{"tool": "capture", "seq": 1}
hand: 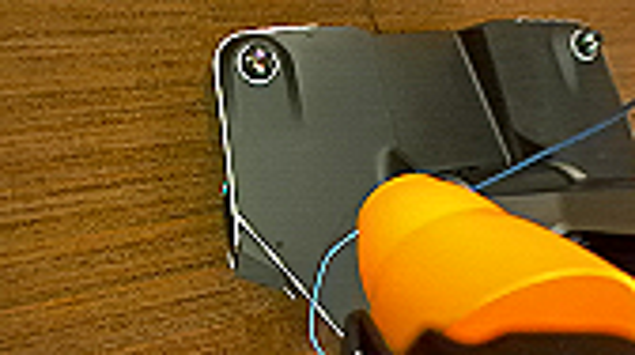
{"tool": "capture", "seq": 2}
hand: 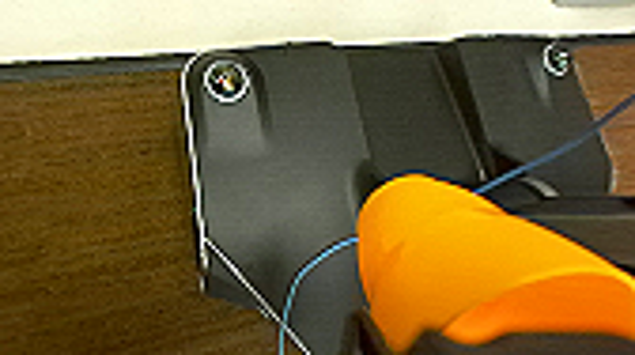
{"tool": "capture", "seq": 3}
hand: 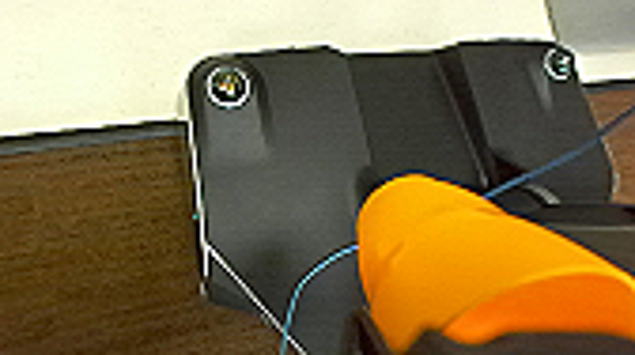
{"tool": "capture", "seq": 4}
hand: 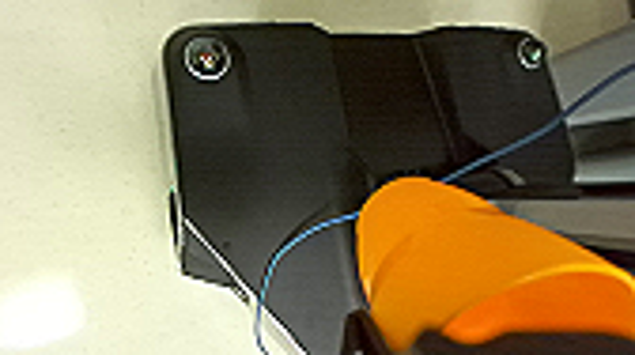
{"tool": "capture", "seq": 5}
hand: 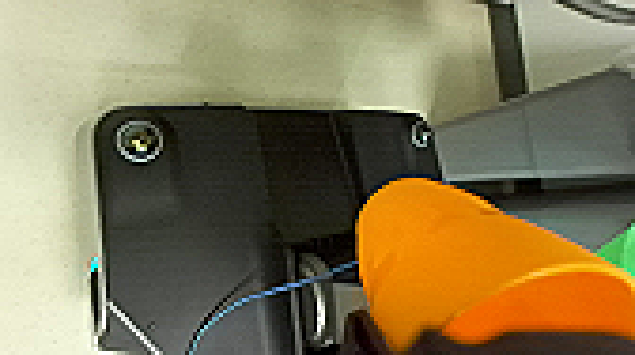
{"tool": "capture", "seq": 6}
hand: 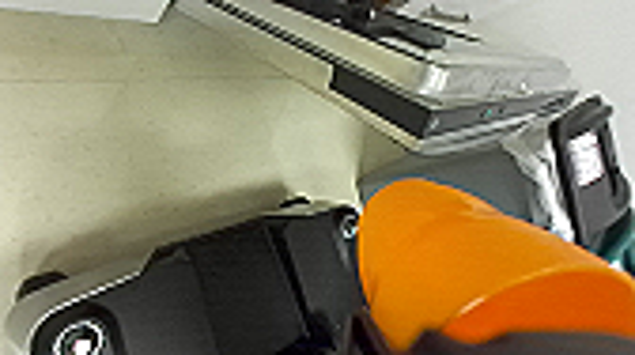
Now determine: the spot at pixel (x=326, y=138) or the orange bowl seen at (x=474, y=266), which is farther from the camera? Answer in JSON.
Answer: {"answer": "spot at pixel (x=326, y=138)"}
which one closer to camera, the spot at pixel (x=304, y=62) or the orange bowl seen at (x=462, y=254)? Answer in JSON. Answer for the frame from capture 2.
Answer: {"answer": "orange bowl seen at (x=462, y=254)"}
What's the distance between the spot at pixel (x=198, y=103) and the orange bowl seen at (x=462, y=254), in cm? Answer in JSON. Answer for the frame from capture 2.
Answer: {"answer_cm": 37.9}
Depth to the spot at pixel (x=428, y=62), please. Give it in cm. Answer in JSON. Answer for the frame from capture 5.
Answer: {"answer_cm": 123.1}
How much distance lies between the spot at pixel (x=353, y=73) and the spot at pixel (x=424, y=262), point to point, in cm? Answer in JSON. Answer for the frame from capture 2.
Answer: {"answer_cm": 44.9}
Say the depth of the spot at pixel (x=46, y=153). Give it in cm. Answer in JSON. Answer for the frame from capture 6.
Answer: {"answer_cm": 69.5}
